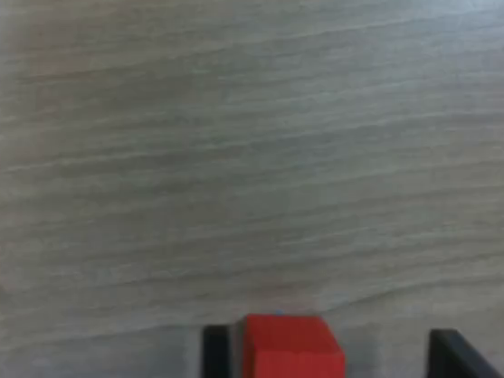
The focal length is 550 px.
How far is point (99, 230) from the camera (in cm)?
17.0
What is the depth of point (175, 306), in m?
0.175
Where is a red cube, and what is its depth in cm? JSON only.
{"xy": [285, 346], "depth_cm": 15.2}
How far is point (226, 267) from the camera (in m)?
0.174
